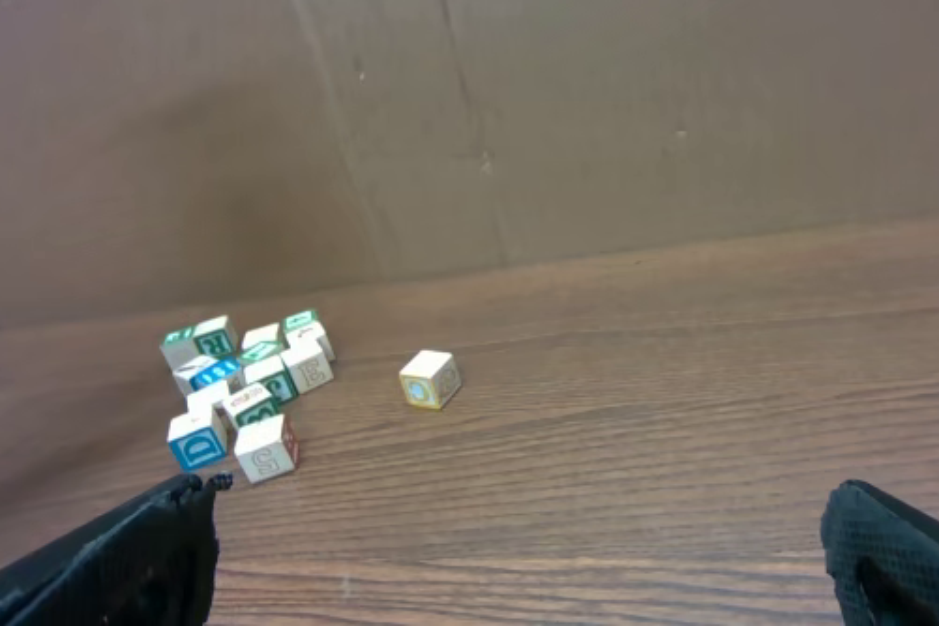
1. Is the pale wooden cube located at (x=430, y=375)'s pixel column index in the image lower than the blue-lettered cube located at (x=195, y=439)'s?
no
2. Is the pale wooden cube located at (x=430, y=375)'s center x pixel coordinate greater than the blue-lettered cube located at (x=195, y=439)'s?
yes
